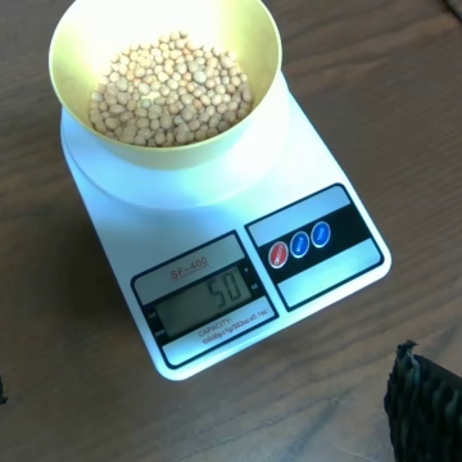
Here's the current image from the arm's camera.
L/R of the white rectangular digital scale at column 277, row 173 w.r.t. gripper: right
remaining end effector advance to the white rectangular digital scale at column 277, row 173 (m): 0.174
